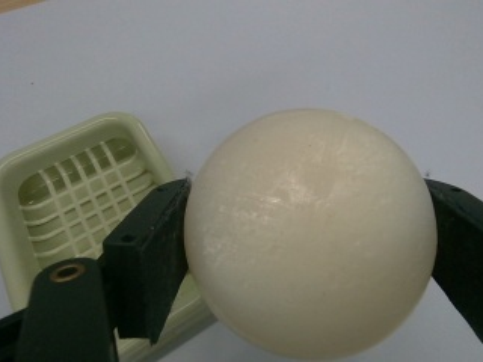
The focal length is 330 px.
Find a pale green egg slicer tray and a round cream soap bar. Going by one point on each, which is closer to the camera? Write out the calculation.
Pale green egg slicer tray: at (62, 189), depth ≈ 18.0 cm
Round cream soap bar: at (310, 222), depth ≈ 7.2 cm
Compare the depths: 7.2 < 18.0
Closer to the camera: round cream soap bar
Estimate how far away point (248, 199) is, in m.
0.075
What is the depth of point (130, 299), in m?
0.067
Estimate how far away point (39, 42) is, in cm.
25.3
